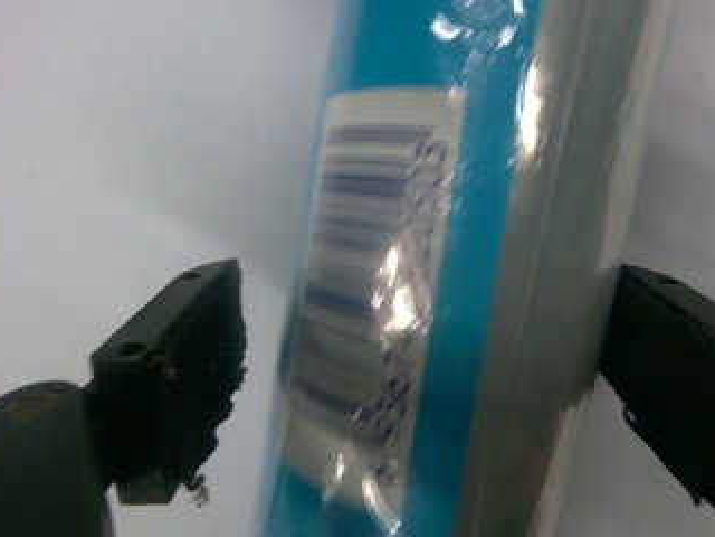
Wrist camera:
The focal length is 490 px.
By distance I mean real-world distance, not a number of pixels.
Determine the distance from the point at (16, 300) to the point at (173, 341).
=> 10.5 centimetres
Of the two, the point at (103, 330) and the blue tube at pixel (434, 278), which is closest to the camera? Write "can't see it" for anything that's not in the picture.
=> The blue tube at pixel (434, 278)
